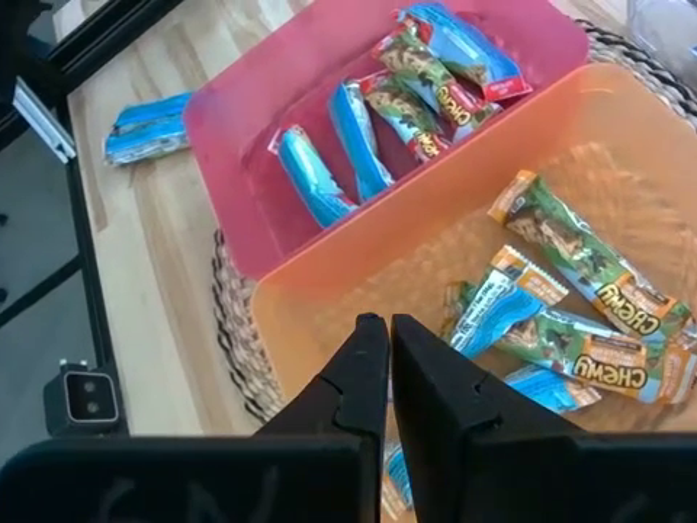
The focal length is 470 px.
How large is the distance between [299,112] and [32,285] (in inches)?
73.56

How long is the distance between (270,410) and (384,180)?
0.602 ft

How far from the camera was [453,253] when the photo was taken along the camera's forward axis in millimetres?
326

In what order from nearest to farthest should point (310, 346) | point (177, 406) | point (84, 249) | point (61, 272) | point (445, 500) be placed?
point (445, 500) < point (310, 346) < point (177, 406) < point (84, 249) < point (61, 272)

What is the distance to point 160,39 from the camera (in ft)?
1.847

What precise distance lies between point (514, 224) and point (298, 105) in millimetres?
228

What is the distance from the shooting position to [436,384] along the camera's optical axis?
7.2cm

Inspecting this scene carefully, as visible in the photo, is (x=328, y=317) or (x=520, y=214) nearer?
(x=520, y=214)

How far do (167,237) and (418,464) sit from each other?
0.415 metres

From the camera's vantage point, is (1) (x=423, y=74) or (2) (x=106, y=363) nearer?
(1) (x=423, y=74)

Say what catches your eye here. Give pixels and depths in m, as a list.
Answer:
- orange bin (572, 314): 0.267 m
- pink bin (376, 108): 0.364 m

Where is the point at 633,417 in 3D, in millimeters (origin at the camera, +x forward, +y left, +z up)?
(251, -153, -84)

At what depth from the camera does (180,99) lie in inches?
18.87

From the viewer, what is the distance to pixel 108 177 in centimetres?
51.6

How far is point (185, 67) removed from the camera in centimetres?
52.5

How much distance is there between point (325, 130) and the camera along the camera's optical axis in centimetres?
39.9

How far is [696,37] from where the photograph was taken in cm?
30.7

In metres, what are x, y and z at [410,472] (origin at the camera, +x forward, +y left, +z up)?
(0.088, -0.012, -0.039)
